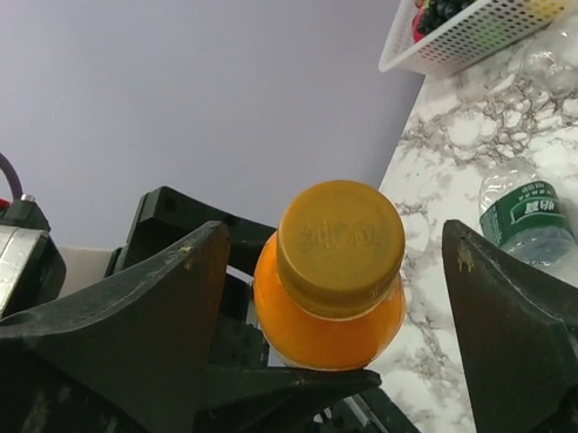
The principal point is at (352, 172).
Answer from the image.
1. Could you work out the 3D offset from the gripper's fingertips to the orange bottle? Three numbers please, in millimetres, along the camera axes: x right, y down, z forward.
-1, 12, -16
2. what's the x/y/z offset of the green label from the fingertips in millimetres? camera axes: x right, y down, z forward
160, 9, 249
